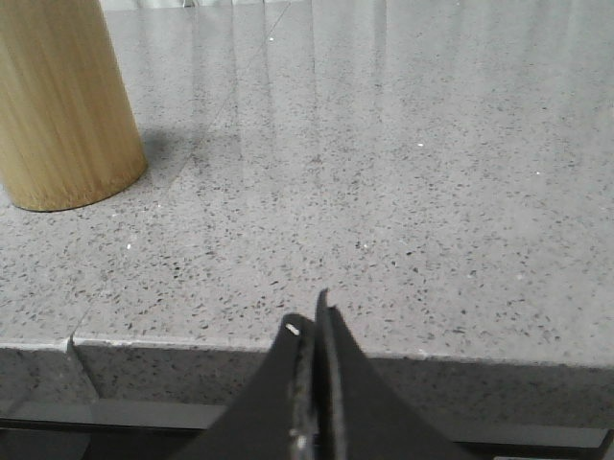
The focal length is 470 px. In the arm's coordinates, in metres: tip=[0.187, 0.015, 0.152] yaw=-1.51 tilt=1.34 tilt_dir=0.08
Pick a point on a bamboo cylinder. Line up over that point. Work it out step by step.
Bamboo cylinder: at (71, 149)
Spot straight below the gripper: (331, 454)
Offset right in the image ≈ -0.124 m
Offset up in the image ≈ 0.146 m
Image right, in the arm's axes = (cos(yaw), sin(yaw)) = (cos(-1.51), sin(-1.51)) = (0.061, -0.998)
Image up, in the arm's axes = (-sin(yaw), cos(yaw)) = (0.998, 0.061)
Move = offset right × image right + offset up × image up = -0.124 × (0.061, -0.998) + 0.146 × (0.998, 0.061) = (0.138, 0.133) m
New position = tip + move = (0.187, 0.015) + (0.138, 0.133) = (0.325, 0.148) m
Distance to move = √(0.138² + 0.133²) = 0.192 m
Lined up before the move (within 0.02 m)? 0.192 ≥ 0.02, so no
